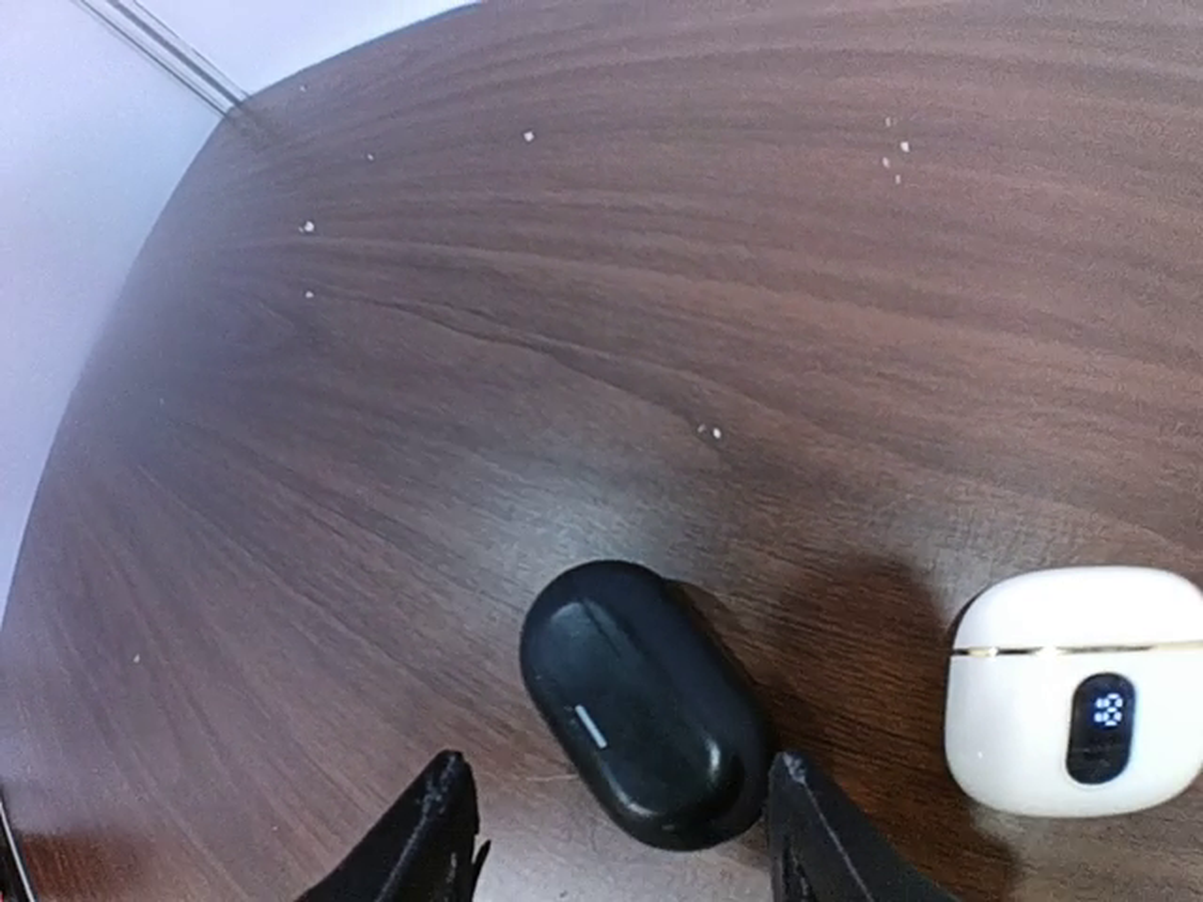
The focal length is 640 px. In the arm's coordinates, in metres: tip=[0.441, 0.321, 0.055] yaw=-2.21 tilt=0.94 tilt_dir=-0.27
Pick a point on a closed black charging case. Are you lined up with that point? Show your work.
Closed black charging case: at (643, 701)
Spot straight below the gripper: (662, 779)
Error right in the image ≈ -0.004 m
Error up in the image ≈ 0.015 m
Image right, in the arm's axes = (cos(yaw), sin(yaw)) = (cos(-2.21), sin(-2.21)) = (-0.597, -0.803)
Image up, in the arm's axes = (-sin(yaw), cos(yaw)) = (0.803, -0.597)
Move = error right * image right + error up * image up = -0.004 * (-0.597, -0.803) + 0.015 * (0.803, -0.597) = (0.014, -0.006) m
New position = tip + move = (0.441, 0.321) + (0.014, -0.006) = (0.455, 0.315) m
Length of the move = sqrt(0.014^2 + (-0.006)^2) = 0.015 m
Lined up (within 0.02 m)? 0.015 < 0.02, so yes
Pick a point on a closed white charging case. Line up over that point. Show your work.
Closed white charging case: at (1076, 688)
Spot straight below the gripper: (662, 779)
Error right in the image ≈ 0.075 m
Error up in the image ≈ 0.007 m
Image right, in the arm's axes = (cos(yaw), sin(yaw)) = (cos(-2.21), sin(-2.21)) = (-0.597, -0.803)
Image up, in the arm's axes = (-sin(yaw), cos(yaw)) = (0.803, -0.597)
Move = error right * image right + error up * image up = 0.075 * (-0.597, -0.803) + 0.007 * (0.803, -0.597) = (-0.039, -0.064) m
New position = tip + move = (0.441, 0.321) + (-0.039, -0.064) = (0.402, 0.257) m
Length of the move = sqrt((-0.039)^2 + (-0.064)^2) = 0.075 m
Already lined up (within 0.02 m)? 0.075 >= 0.02, so no
